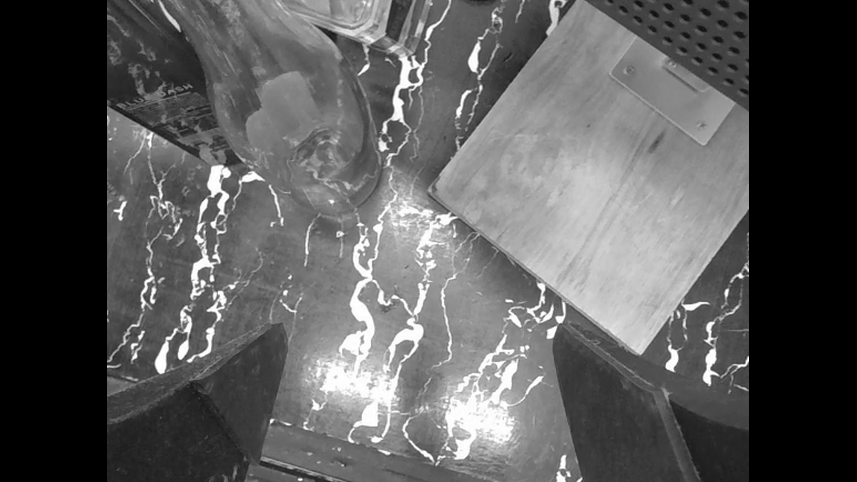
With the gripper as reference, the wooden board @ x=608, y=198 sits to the right.
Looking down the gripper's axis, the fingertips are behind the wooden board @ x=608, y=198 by 8.4 in.
